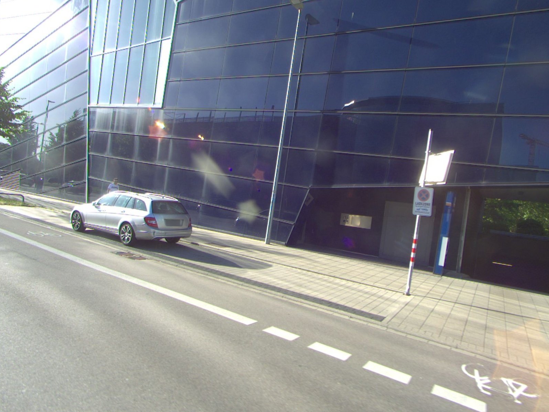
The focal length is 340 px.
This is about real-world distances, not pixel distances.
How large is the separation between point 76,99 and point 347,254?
65.5 ft

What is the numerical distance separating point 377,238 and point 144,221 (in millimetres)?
8231

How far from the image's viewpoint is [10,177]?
90.5ft

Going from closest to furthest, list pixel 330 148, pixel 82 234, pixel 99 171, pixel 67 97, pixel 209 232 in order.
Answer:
pixel 82 234 < pixel 330 148 < pixel 209 232 < pixel 99 171 < pixel 67 97

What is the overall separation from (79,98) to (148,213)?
16.9 metres

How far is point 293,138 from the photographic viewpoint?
12873mm

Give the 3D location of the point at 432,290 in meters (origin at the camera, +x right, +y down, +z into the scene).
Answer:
(3.68, 1.91, 7.72)

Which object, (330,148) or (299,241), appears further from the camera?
(299,241)

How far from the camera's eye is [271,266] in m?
8.95

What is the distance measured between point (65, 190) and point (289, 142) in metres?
16.8

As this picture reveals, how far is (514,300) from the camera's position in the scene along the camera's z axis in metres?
7.57

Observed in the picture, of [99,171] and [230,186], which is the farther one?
[99,171]

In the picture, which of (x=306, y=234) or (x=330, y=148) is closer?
(x=330, y=148)

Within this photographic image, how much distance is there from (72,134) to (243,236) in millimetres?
15390

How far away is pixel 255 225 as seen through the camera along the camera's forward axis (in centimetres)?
1361

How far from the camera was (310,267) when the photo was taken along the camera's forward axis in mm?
9017

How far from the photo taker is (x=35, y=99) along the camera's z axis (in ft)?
84.2

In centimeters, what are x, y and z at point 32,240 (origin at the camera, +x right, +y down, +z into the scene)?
(-583, 80, 838)

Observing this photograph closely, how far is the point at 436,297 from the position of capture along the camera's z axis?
7233mm

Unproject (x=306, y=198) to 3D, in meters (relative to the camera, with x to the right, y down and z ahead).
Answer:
(1.21, -0.25, 12.49)

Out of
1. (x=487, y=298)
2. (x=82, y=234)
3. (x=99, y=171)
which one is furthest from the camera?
(x=99, y=171)

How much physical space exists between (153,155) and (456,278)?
14.6 meters

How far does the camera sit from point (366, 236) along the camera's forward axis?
42.8 feet
